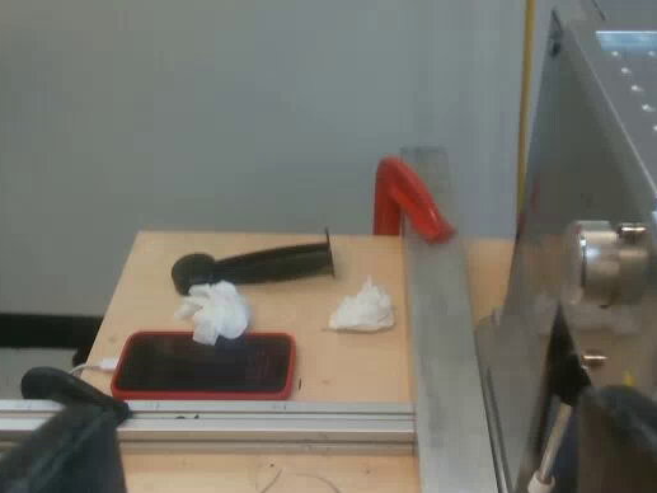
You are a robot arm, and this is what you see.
Operator: For the log: distance between the red hook seen at (406, 200) and the red-cased phone seen at (205, 365)? Roughly is fine. Use a full sentence.
Robot: The distance separating the red hook seen at (406, 200) and the red-cased phone seen at (205, 365) is roughly 241 millimeters.
Operator: Please estimate how far the black handle seen at (253, 263) lies from the wooden table seen at (348, 261). Roughly is fine. Use a full sentence.
Robot: Measured in 3D, the distance from the black handle seen at (253, 263) to the wooden table seen at (348, 261) is 95 millimeters.
Operator: How far back from the lens is the red-cased phone seen at (205, 365)? Roughly is fine. Use a full sentence.
Robot: In this image, the depth of the red-cased phone seen at (205, 365) is roughly 629 millimeters.
Operator: If you measured straight from the espresso machine seen at (641, 191) to the thin wand seen at (552, 445) with a ruler, what would you get? Roughly is fine. Use a full sentence.
Robot: The estimated distance from the thin wand seen at (552, 445) to the espresso machine seen at (641, 191) is 192 millimeters.
